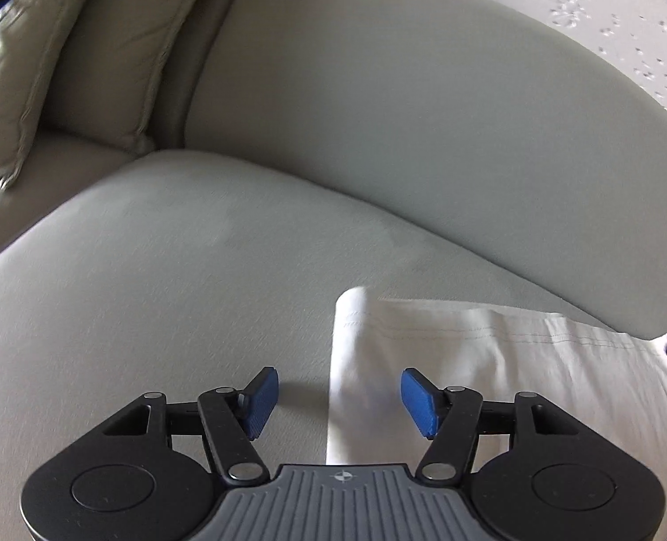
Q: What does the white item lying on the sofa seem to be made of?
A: Soft fabric
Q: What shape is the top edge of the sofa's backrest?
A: It is a smooth, rounded curve that slopes down to the right.
Q: Check if the white garment at (473, 361) is closer to camera than the spot at pixel (461, 76). Yes or no?
A: Yes
Q: Are the camera and the spot at pixel (595, 317) less than 10 centimeters apart? Yes or no?
A: No
Q: What is the depth value of the grey sofa seat at (163, 273)? Round it. Tell me briefly.
A: I'd say 20 centimeters.
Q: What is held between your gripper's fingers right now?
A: Nothing; the fingers are open
